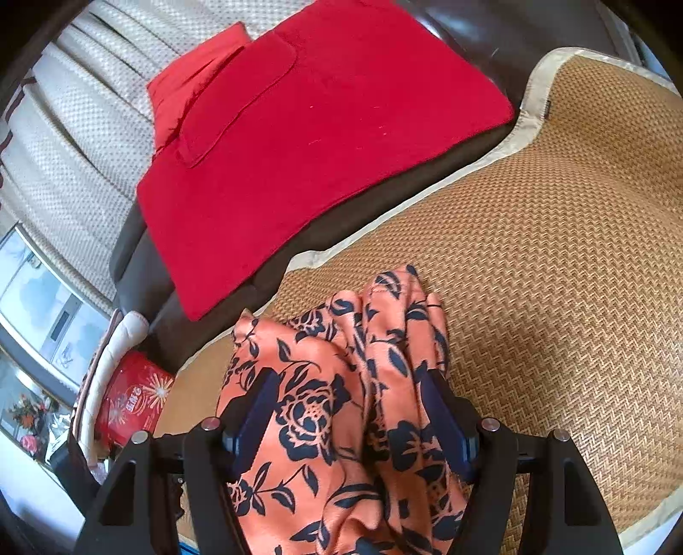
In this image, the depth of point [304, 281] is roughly 0.428 m.
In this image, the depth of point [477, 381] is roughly 0.177 m.
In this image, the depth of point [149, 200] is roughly 0.581 m.
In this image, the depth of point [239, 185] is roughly 0.491 m.
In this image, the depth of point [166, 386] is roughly 0.671 m.
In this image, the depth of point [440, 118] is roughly 0.354 m.
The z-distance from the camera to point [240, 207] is 0.504 m.
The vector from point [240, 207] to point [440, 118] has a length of 0.432 m.
